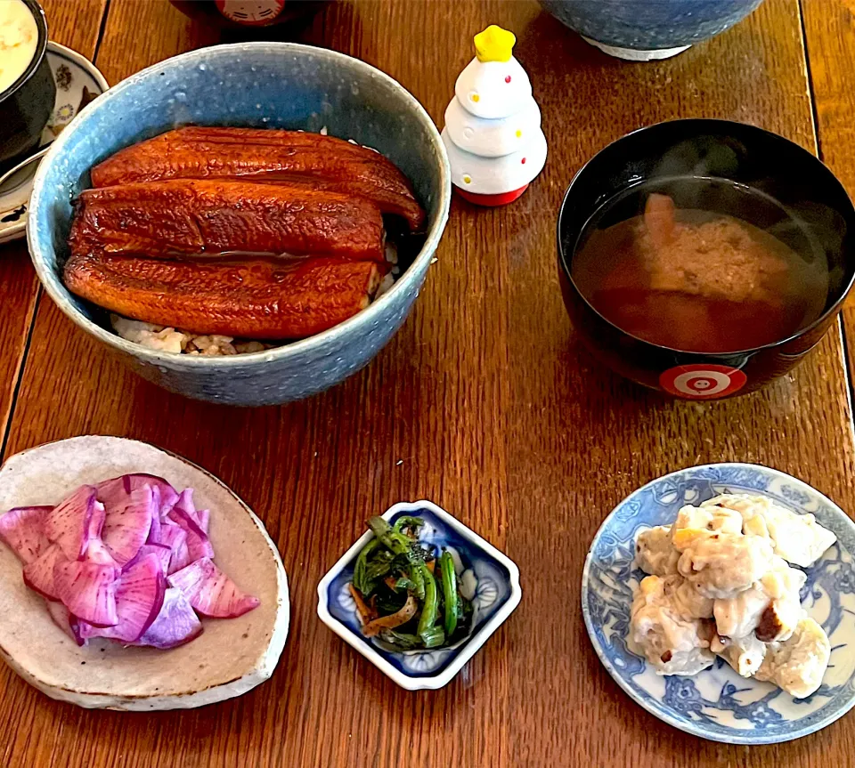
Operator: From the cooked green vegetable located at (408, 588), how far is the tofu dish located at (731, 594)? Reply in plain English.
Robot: Taking depth into account, the cooked green vegetable located at (408, 588) and the tofu dish located at (731, 594) are 11.3 centimeters apart.
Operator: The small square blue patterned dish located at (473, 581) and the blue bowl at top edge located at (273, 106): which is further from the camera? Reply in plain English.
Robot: Comparing the blue bowl at top edge located at (273, 106) and the small square blue patterned dish located at (473, 581), the more distant object is the blue bowl at top edge.
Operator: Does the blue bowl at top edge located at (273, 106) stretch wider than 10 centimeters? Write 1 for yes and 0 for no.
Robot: 1
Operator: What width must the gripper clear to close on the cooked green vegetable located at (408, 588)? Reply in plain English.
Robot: The real width of the cooked green vegetable located at (408, 588) is roughly 5.2 centimeters.
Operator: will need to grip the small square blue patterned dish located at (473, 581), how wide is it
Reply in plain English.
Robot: The physical width of the small square blue patterned dish located at (473, 581) comes out to 6.7 centimeters.
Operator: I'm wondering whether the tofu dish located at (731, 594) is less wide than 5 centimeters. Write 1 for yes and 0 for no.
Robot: 0
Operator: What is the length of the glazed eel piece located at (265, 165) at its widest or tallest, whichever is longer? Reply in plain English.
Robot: Tip to tip, the glazed eel piece located at (265, 165) measures about 12.8 centimeters.
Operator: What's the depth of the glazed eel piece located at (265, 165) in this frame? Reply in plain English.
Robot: The camera's distance to the glazed eel piece located at (265, 165) comes out to 55.7 centimeters.
